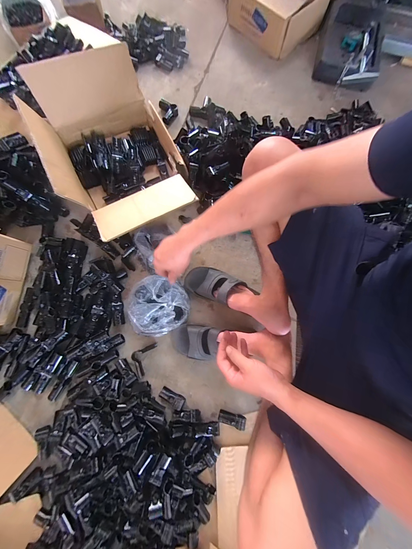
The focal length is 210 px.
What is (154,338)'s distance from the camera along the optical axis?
2.292 ft

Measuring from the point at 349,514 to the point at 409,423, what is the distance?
6.97 inches

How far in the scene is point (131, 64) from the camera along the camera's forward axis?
665 millimetres

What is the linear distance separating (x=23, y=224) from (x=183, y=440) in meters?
0.90

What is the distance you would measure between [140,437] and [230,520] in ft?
1.14

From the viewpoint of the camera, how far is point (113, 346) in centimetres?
67.7

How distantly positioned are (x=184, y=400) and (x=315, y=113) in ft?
4.02

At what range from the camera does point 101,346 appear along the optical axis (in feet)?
2.18

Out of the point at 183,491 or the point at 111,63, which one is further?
the point at 111,63

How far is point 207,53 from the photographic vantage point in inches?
39.98

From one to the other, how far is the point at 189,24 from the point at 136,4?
331mm

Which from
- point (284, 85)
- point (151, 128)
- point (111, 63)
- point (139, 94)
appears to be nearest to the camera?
point (111, 63)

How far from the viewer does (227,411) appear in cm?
65.0

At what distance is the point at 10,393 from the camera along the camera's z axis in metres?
0.65

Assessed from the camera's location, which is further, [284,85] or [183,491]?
[284,85]

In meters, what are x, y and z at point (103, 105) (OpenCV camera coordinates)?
(-0.353, -0.580, 0.726)

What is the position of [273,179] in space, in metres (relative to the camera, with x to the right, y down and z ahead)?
(0.101, -0.143, 0.319)

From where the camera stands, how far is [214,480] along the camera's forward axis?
62.0 centimetres

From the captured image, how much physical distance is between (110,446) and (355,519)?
22.53 inches

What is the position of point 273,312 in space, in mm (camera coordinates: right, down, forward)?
(184, 104, 578)

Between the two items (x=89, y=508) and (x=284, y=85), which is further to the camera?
(x=284, y=85)

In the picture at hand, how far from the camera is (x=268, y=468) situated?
1.265 feet

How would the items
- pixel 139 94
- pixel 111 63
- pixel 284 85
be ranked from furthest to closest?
pixel 284 85
pixel 139 94
pixel 111 63
